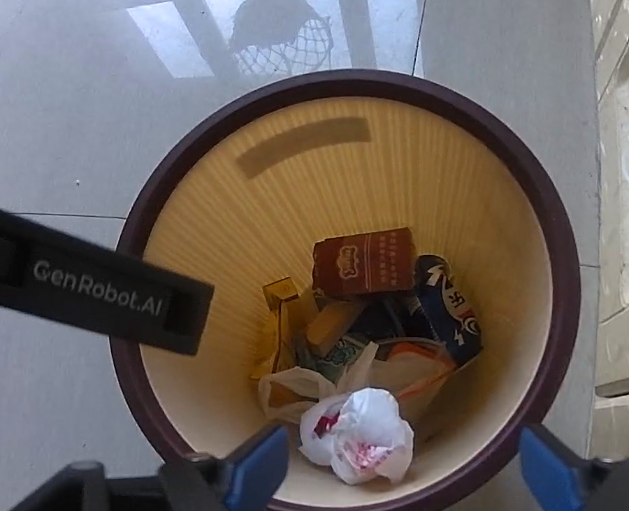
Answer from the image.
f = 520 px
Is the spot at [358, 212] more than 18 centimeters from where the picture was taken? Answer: yes
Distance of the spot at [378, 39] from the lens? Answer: 62.2 centimeters
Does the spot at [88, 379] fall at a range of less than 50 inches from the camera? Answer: yes
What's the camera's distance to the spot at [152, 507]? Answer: 8.6 centimeters
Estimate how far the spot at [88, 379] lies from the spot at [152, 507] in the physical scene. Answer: 53.1 centimeters
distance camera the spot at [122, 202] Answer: 61.8 centimeters
